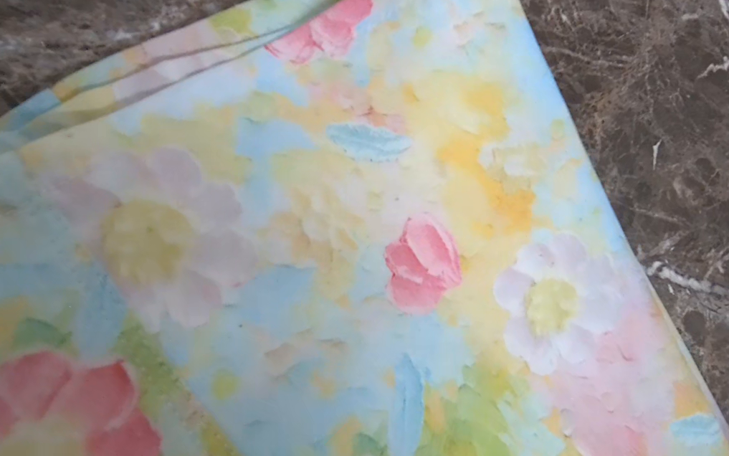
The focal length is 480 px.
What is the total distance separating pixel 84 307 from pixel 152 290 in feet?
0.054

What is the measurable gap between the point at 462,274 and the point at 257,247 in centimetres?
7.3

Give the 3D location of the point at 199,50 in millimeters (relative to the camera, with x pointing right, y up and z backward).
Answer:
(-53, 54, -165)

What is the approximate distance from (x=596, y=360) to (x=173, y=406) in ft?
0.506

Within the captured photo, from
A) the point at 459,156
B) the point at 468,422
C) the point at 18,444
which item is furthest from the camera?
the point at 459,156

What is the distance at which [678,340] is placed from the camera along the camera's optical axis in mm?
208

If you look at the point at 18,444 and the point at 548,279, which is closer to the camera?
the point at 18,444

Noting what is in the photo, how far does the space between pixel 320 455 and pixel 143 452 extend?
0.158ft

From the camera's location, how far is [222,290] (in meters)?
0.149

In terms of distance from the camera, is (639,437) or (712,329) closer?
(639,437)

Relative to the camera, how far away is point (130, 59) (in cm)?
15.7

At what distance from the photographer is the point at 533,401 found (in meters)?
0.173

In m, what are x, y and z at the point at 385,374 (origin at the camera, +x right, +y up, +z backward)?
(0.008, -0.045, -0.159)

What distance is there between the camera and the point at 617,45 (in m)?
0.244

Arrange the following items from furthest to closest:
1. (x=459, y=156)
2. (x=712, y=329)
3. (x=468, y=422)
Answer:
1. (x=712, y=329)
2. (x=459, y=156)
3. (x=468, y=422)

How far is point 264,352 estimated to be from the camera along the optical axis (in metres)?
0.150

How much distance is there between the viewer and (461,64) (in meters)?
0.195

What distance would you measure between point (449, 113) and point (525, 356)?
0.092 m

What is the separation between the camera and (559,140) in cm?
20.6

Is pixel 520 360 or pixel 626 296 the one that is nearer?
pixel 520 360

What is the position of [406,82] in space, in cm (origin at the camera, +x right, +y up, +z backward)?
(1.7, 5.2, -18.4)

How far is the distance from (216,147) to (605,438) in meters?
0.174

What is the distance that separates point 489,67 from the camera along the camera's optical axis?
20.0 centimetres
